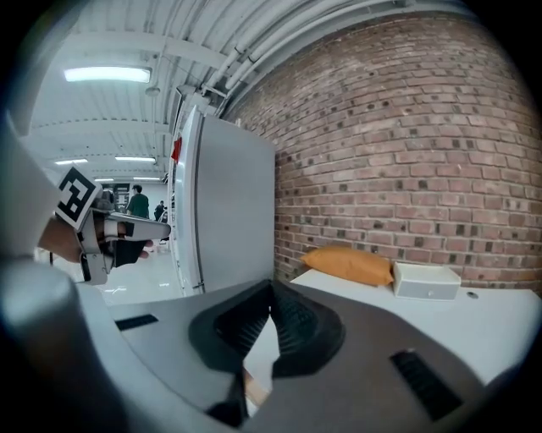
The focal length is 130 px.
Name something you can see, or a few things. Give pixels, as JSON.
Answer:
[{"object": "brick wall", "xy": [407, 161]}]

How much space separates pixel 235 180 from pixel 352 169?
596mm

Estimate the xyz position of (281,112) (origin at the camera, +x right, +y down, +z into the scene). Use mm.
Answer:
(68, -850, 855)

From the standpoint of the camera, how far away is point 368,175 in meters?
0.502

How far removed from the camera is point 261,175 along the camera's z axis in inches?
29.82

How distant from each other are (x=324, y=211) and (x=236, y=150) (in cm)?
57.6

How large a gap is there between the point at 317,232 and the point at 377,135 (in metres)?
0.594

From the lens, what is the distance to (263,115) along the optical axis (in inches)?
39.75

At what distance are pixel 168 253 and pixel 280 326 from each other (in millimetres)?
3721

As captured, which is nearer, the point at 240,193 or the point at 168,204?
the point at 240,193

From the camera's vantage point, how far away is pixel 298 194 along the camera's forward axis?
79.5cm

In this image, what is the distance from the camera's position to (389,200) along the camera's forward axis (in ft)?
1.467

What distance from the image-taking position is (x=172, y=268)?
198.6 cm

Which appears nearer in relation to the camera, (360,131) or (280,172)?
(360,131)

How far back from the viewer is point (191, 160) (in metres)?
0.463

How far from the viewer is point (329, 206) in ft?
2.147

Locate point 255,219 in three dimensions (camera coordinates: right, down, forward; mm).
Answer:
(-104, 9, 748)

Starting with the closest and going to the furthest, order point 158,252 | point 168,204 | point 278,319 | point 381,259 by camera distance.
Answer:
point 278,319 → point 381,259 → point 168,204 → point 158,252
